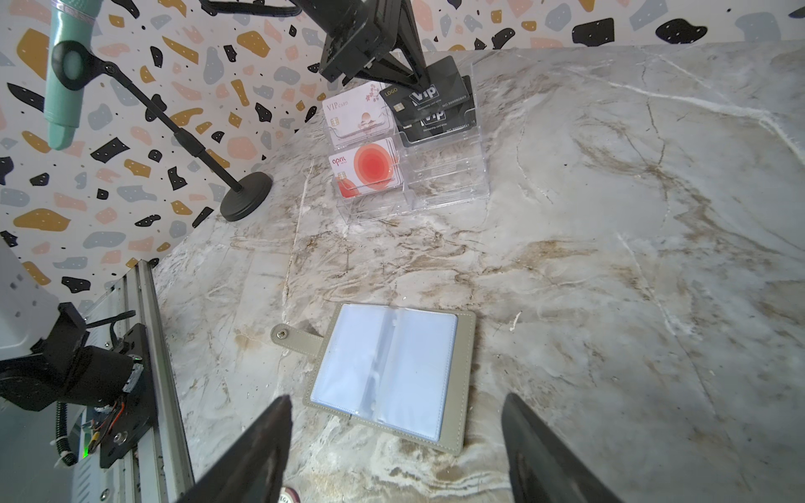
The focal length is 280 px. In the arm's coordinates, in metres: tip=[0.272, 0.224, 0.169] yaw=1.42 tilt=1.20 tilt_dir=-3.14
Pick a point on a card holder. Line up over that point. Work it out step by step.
Card holder: at (392, 374)
Where the gripper would land: (475, 462)
Gap right in the picture ≈ -0.062 m
Gap up in the picture ≈ 0.061 m
Picture right, in the arm's axes = (cos(yaw), sin(yaw)) = (cos(1.42), sin(1.42)) = (0.150, 0.989)
Picture up, in the arm's axes = (-sin(yaw), cos(yaw)) = (-0.989, 0.150)
Move = gap right * picture right + gap up * picture up = -0.062 * (0.150, 0.989) + 0.061 * (-0.989, 0.150) = (-0.070, -0.052) m
New position = tip + move = (0.272, 0.224) + (-0.070, -0.052) = (0.202, 0.172) m
Distance to move = sqrt((-0.070)^2 + (-0.052)^2) = 0.087 m
Lined up already (within 0.02 m)? 0.087 >= 0.02, so no
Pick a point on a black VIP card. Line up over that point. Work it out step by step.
Black VIP card: at (429, 93)
Where the gripper would land: (475, 462)
Gap right in the picture ≈ 0.022 m, ignoring height (the point only appears left of the landing spot because of the viewpoint)
Gap up in the picture ≈ 0.291 m
Picture right, in the arm's axes = (cos(yaw), sin(yaw)) = (cos(1.42), sin(1.42)) = (0.150, 0.989)
Picture up, in the arm's axes = (-sin(yaw), cos(yaw)) = (-0.989, 0.150)
Move = gap right * picture right + gap up * picture up = 0.022 * (0.150, 0.989) + 0.291 * (-0.989, 0.150) = (-0.284, 0.065) m
New position = tip + move = (0.272, 0.224) + (-0.284, 0.065) = (-0.012, 0.289) m
Distance to move = sqrt((-0.284)^2 + 0.065^2) = 0.291 m
Lined up already (within 0.02 m)? 0.291 >= 0.02, so no
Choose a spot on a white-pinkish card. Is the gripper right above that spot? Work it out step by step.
White-pinkish card: at (354, 113)
Where the gripper would land: (475, 462)
Gap right in the picture ≈ -0.077 m
Gap up in the picture ≈ 0.339 m
Picture right, in the arm's axes = (cos(yaw), sin(yaw)) = (cos(1.42), sin(1.42)) = (0.150, 0.989)
Picture up, in the arm's axes = (-sin(yaw), cos(yaw)) = (-0.989, 0.150)
Move = gap right * picture right + gap up * picture up = -0.077 * (0.150, 0.989) + 0.339 * (-0.989, 0.150) = (-0.347, -0.025) m
New position = tip + move = (0.272, 0.224) + (-0.347, -0.025) = (-0.075, 0.199) m
Distance to move = sqrt((-0.347)^2 + (-0.025)^2) = 0.348 m
Lined up (within 0.02 m)? 0.348 >= 0.02, so no
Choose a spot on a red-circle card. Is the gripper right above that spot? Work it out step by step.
Red-circle card: at (370, 168)
Where the gripper would land: (475, 462)
Gap right in the picture ≈ -0.073 m
Gap up in the picture ≈ 0.287 m
Picture right, in the arm's axes = (cos(yaw), sin(yaw)) = (cos(1.42), sin(1.42)) = (0.150, 0.989)
Picture up, in the arm's axes = (-sin(yaw), cos(yaw)) = (-0.989, 0.150)
Move = gap right * picture right + gap up * picture up = -0.073 * (0.150, 0.989) + 0.287 * (-0.989, 0.150) = (-0.295, -0.029) m
New position = tip + move = (0.272, 0.224) + (-0.295, -0.029) = (-0.023, 0.195) m
Distance to move = sqrt((-0.295)^2 + (-0.029)^2) = 0.296 m
Lined up (within 0.02 m)? 0.296 >= 0.02, so no
